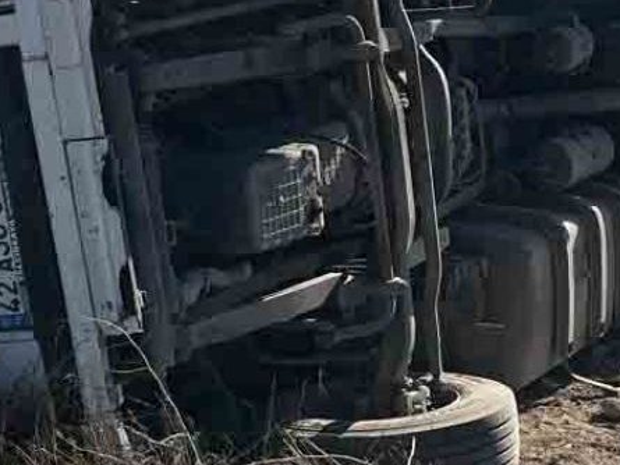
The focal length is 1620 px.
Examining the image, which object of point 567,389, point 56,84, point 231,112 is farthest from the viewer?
point 567,389

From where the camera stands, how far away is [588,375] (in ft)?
20.8

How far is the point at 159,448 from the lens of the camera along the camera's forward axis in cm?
406

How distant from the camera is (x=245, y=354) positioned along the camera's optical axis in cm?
492

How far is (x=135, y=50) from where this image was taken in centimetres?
409

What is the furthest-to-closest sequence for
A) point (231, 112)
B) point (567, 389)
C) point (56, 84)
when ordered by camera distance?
point (567, 389) > point (231, 112) > point (56, 84)

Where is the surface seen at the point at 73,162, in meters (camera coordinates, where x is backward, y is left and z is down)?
(-3.94, 0.57, -0.17)

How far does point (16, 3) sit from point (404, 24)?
1.31 metres

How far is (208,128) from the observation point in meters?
4.53

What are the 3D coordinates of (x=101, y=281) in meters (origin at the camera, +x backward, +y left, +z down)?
(-4.00, 0.51, 0.12)

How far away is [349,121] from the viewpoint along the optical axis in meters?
4.64

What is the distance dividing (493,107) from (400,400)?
1.66 meters

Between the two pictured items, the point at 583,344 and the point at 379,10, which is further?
the point at 583,344

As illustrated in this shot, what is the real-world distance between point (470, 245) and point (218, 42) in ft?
5.14

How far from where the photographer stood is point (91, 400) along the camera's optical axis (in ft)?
13.2

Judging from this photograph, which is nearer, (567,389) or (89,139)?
(89,139)

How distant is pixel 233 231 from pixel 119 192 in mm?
394

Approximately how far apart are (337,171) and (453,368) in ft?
4.17

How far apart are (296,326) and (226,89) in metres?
0.73

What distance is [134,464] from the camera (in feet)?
12.4

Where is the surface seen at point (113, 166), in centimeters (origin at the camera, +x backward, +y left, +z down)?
(-396, 48, -16)

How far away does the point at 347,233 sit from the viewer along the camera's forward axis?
15.8 ft

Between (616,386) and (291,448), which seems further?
(616,386)
